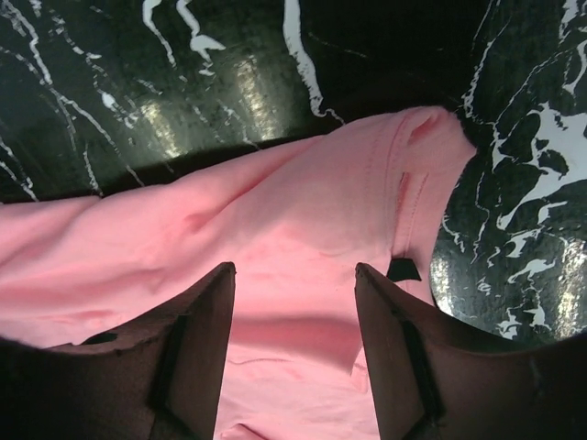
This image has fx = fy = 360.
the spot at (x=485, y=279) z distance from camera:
187 millimetres
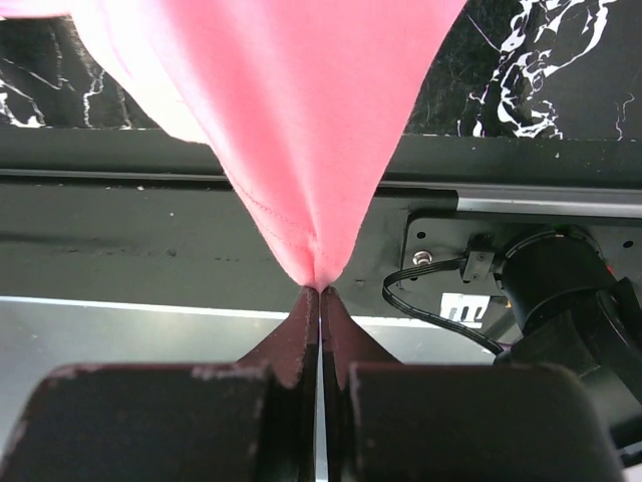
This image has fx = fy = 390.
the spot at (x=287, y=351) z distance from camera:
87 millimetres
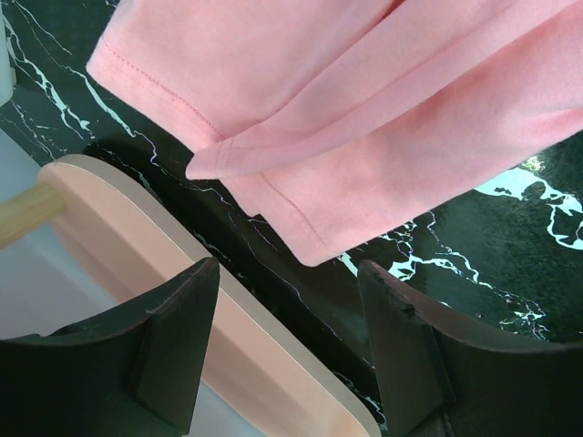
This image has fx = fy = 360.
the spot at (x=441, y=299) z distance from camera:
207 millimetres
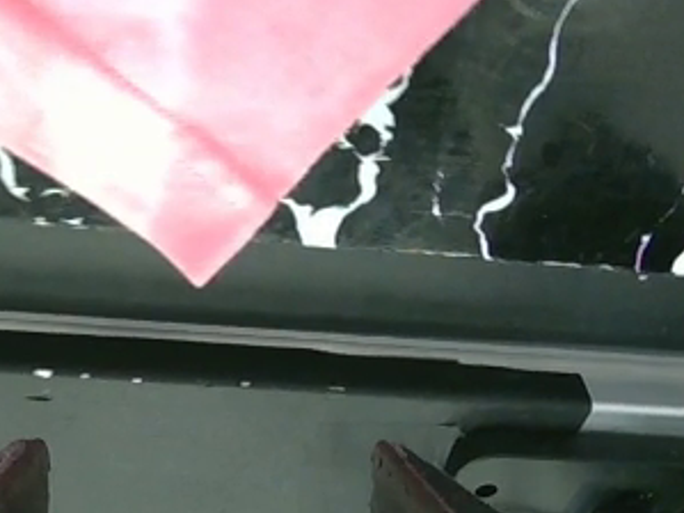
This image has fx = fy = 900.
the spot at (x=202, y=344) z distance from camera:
221 millimetres
